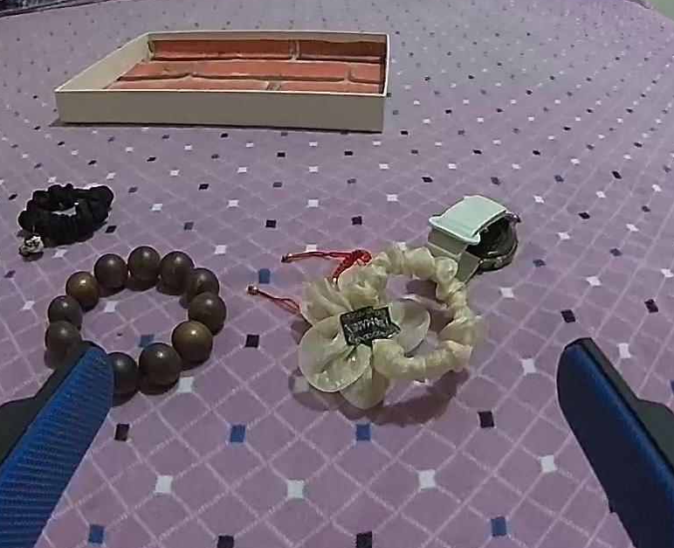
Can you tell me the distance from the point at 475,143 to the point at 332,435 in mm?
308

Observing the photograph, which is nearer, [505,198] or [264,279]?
[264,279]

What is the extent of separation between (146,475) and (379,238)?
19.3 centimetres

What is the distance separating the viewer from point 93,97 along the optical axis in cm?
46.9

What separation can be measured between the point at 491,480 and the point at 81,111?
1.586ft

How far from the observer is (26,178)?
1.282 feet

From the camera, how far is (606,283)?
28.3 cm

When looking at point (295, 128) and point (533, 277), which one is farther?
point (295, 128)

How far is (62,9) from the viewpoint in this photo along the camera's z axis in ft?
3.581

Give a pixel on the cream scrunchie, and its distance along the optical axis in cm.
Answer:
(392, 329), 24.8 cm

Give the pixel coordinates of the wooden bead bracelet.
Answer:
(135, 307)

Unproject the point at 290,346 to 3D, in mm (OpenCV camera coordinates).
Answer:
(-22, 35, 258)

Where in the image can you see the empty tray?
[225, 76]

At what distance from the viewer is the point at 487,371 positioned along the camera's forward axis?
24.5 cm

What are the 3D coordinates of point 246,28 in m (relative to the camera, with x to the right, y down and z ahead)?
(-0.143, -0.383, 0.779)

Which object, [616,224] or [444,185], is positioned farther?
[444,185]

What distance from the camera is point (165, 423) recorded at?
0.740 feet

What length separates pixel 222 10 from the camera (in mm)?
933

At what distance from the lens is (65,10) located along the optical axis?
107.0 centimetres

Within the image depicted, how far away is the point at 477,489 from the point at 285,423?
0.281 feet
